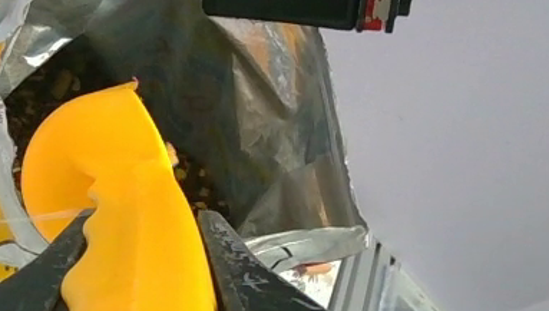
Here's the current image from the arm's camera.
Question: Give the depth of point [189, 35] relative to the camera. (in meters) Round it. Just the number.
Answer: 0.34

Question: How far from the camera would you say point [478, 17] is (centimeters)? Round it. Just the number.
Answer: 74

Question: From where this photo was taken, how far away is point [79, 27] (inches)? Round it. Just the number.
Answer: 12

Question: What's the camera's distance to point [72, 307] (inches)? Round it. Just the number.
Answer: 3

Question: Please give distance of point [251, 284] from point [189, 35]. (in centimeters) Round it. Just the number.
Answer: 26

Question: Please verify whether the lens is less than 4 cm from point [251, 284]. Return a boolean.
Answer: false

